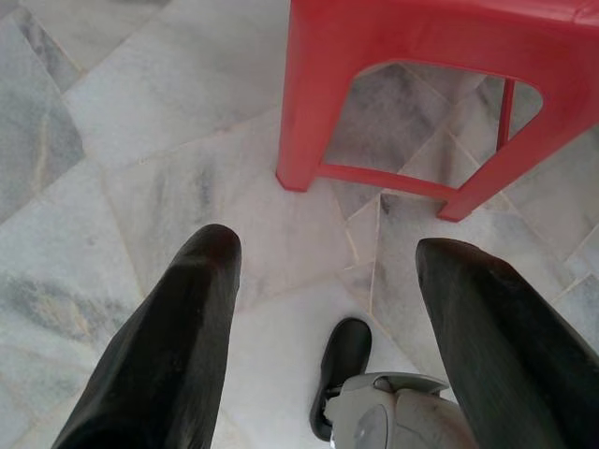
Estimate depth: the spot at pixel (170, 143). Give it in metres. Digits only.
0.675
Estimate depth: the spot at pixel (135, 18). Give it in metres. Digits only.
0.709
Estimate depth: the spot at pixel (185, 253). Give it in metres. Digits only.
0.085
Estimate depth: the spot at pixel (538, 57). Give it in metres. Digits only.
0.243
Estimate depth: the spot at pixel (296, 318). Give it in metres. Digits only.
0.637
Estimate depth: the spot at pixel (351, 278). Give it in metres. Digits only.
0.646
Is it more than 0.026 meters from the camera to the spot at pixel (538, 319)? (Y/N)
Y
